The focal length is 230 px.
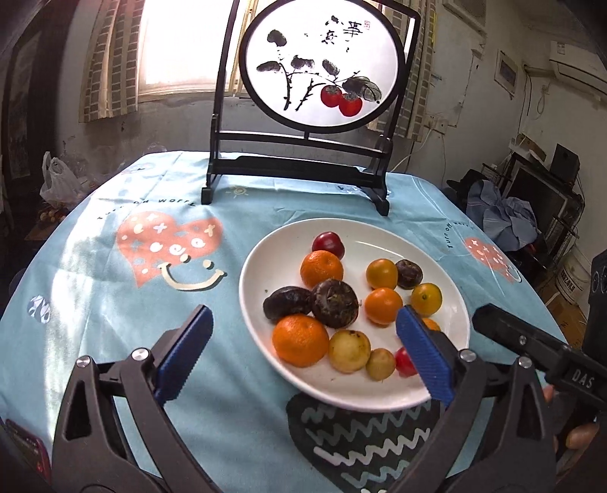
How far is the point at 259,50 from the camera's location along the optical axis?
31.5 cm

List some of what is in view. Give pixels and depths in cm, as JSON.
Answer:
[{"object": "round white ceramic plate", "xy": [266, 243], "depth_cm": 26.0}, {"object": "dark wrinkled round fruit", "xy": [335, 303], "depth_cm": 17.9}]

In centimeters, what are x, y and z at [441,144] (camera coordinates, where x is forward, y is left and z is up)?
(107.6, -78.3, 54.8)

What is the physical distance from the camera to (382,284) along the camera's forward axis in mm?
250

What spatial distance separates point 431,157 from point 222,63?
1.183 meters

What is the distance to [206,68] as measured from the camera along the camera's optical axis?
0.758 m

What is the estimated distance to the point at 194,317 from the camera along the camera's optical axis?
96 millimetres

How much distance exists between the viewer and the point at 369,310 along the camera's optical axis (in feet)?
0.717

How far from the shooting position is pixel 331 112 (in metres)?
0.383

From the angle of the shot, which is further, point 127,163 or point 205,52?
point 127,163

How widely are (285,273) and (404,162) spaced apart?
42.24 inches

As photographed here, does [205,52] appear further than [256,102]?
Yes

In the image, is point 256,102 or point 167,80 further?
point 167,80

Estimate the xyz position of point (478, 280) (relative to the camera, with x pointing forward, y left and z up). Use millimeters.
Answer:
(302, -289, -66)

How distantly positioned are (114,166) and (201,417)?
1.260 m

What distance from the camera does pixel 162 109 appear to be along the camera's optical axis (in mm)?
795

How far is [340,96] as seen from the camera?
0.364m

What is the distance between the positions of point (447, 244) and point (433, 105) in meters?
0.996
